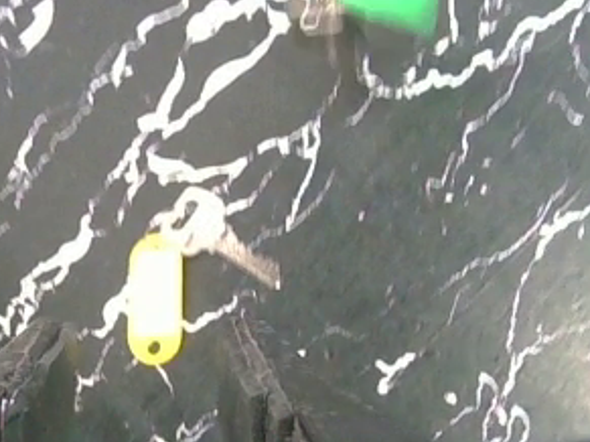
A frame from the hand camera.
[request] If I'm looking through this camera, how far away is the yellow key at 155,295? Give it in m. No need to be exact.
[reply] 0.29 meters
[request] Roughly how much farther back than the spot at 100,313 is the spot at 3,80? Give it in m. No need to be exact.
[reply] 0.05 meters
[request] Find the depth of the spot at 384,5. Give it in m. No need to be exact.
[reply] 0.31 meters
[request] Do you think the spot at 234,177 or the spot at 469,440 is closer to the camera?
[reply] the spot at 469,440
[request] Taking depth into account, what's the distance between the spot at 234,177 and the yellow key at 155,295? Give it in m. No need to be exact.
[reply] 0.05 meters
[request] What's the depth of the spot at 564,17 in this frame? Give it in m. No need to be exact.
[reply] 0.29 meters
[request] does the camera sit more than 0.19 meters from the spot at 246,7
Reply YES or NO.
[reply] YES
